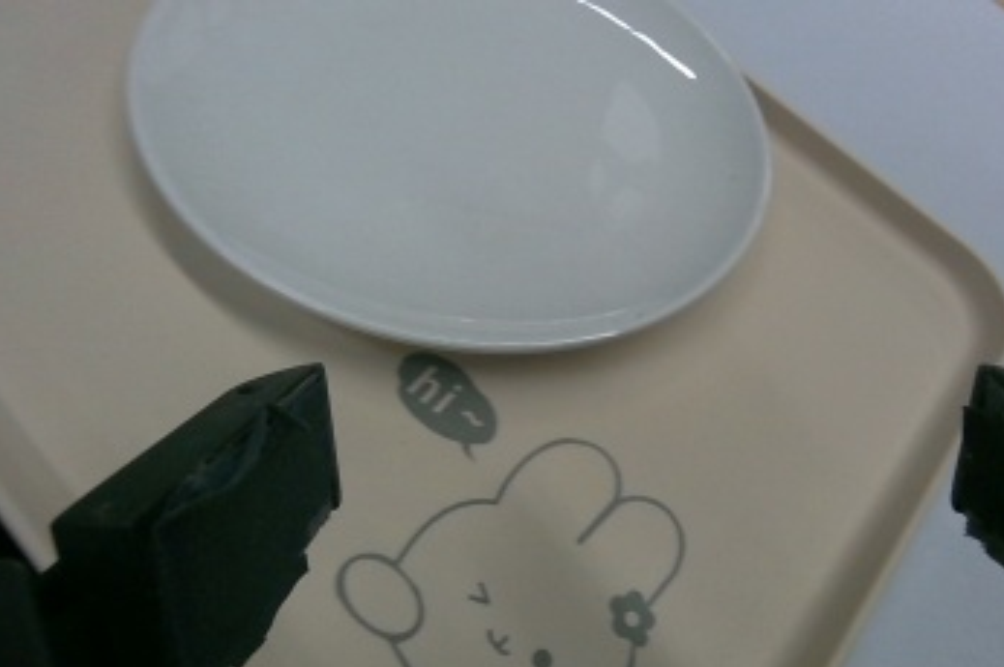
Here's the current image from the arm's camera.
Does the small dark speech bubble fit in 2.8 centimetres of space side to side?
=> yep
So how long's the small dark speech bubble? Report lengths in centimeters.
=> 3
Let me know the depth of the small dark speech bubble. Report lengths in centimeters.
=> 17
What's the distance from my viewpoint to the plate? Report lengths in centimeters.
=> 21
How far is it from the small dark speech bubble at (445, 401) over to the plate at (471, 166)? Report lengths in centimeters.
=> 9
